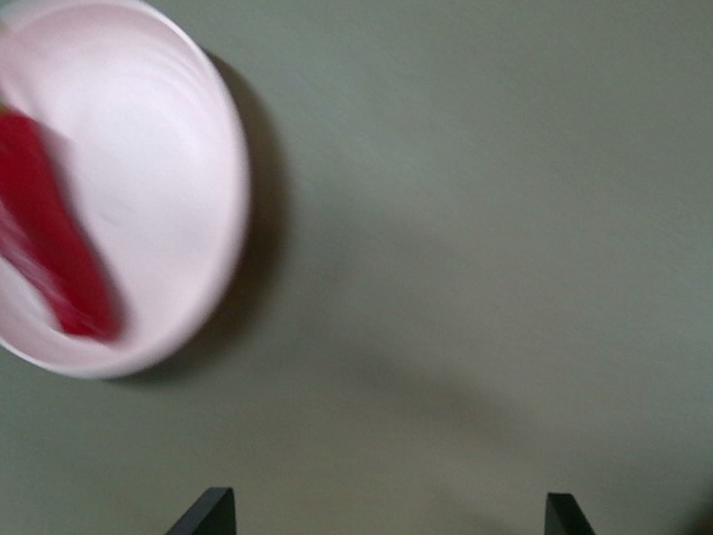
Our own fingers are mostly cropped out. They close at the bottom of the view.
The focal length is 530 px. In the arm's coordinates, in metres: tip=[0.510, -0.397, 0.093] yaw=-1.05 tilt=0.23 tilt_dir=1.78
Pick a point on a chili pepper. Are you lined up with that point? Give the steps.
Chili pepper: at (31, 228)
Where the gripper would land: (446, 447)
Offset right in the image ≈ -0.209 m
Offset up in the image ≈ 0.113 m
Image right, in the arm's axes = (cos(yaw), sin(yaw)) = (cos(-1.05), sin(-1.05)) = (0.498, -0.867)
Image up, in the arm's axes = (-sin(yaw), cos(yaw)) = (0.867, 0.498)
Move = offset right × image right + offset up × image up = -0.209 × (0.498, -0.867) + 0.113 × (0.867, 0.498) = (-0.006, 0.237) m
Goal = tip + move = (0.510, -0.397) + (-0.006, 0.237) = (0.504, -0.160) m
Distance to move = √((-0.006)² + 0.237²) = 0.237 m
Lined up (within 0.02 m)? 0.237 ≥ 0.02, so no
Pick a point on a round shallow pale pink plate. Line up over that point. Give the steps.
Round shallow pale pink plate: at (135, 107)
Where the gripper would land: (446, 447)
Offset right in the image ≈ -0.168 m
Offset up in the image ≈ 0.181 m
Image right, in the arm's axes = (cos(yaw), sin(yaw)) = (cos(-1.05), sin(-1.05)) = (0.498, -0.867)
Image up, in the arm's axes = (-sin(yaw), cos(yaw)) = (0.867, 0.498)
Move = offset right × image right + offset up × image up = -0.168 × (0.498, -0.867) + 0.181 × (0.867, 0.498) = (0.073, 0.236) m
Goal = tip + move = (0.510, -0.397) + (0.073, 0.236) = (0.583, -0.161) m
Distance to move = √(0.073² + 0.236²) = 0.247 m
Already lined up (within 0.02 m)? 0.247 ≥ 0.02, so no
